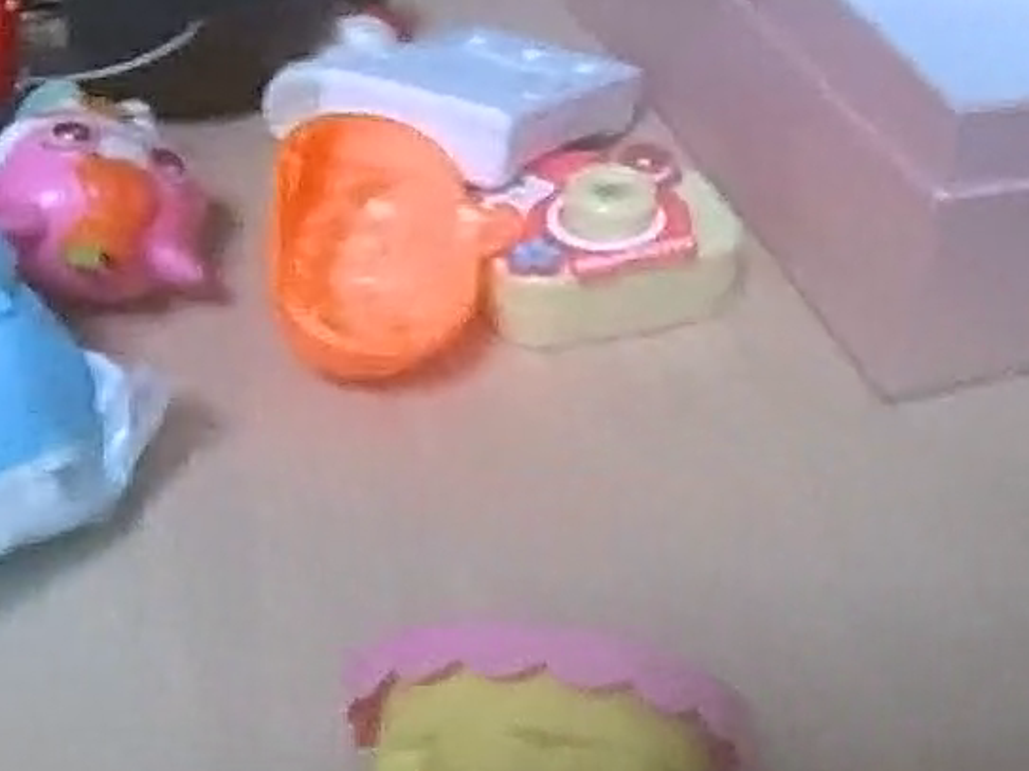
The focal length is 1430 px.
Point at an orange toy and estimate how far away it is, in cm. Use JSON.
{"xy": [381, 235], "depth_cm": 26.1}
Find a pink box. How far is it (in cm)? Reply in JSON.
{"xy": [959, 31], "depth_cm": 39.8}
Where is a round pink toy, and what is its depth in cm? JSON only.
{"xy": [107, 218], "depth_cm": 24.5}
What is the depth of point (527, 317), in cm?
27.1
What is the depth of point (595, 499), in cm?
25.0
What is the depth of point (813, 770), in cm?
21.4
